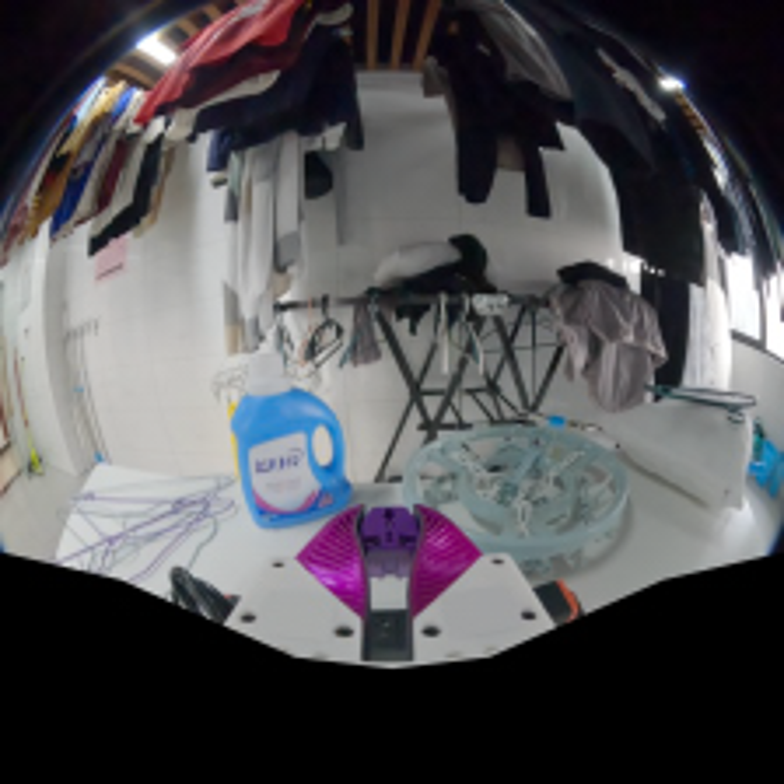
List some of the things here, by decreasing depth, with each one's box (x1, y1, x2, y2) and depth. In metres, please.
1. black folding drying rack: [318, 294, 564, 483]; 1.534 m
2. black garment: [556, 262, 630, 290]; 1.084 m
3. black garment: [304, 150, 332, 200]; 0.987 m
4. gray shirt: [550, 280, 668, 413]; 0.845 m
5. blue detergent bottle: [231, 354, 350, 528]; 0.343 m

